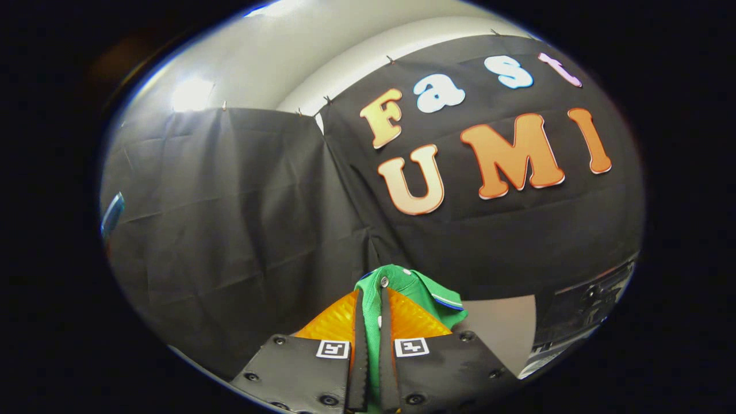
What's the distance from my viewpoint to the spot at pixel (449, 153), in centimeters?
72.2
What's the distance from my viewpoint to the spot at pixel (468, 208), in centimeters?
72.5
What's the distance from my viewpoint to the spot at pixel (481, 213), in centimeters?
68.9
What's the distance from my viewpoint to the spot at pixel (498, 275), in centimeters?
68.2
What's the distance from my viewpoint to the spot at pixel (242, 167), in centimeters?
63.1
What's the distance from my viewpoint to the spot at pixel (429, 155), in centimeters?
78.2
